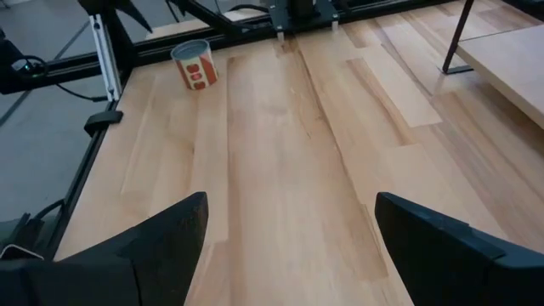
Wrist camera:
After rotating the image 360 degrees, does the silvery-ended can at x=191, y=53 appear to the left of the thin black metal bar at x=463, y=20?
yes
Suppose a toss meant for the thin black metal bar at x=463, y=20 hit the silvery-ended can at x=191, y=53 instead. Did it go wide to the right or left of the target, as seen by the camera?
left
